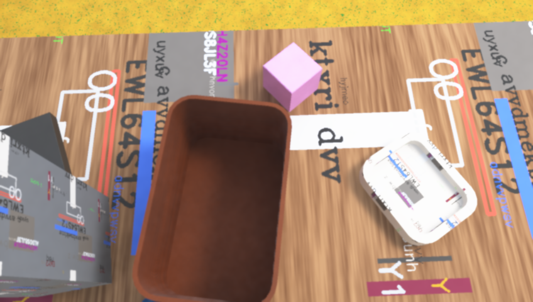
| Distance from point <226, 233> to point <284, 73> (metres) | 0.14 metres |
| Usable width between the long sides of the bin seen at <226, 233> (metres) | 0.08 metres |
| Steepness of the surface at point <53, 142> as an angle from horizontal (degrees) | 1° |
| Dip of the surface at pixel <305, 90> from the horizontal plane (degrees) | 90° |
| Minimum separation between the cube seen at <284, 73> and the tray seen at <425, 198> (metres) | 0.08 metres |
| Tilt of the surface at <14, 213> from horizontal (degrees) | 90° |
